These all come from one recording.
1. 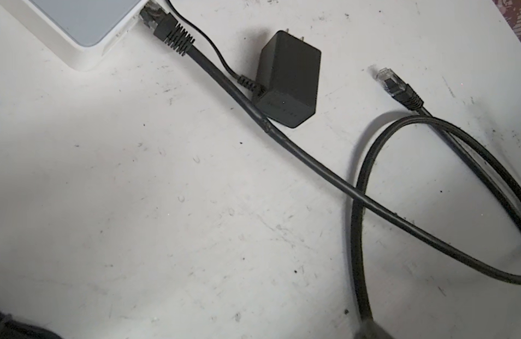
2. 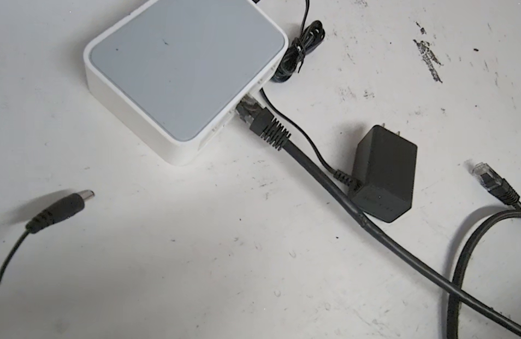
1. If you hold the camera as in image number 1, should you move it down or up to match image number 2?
up
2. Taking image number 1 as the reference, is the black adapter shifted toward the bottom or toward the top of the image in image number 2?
toward the bottom
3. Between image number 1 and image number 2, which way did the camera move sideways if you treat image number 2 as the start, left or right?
right
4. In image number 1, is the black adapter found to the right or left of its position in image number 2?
left
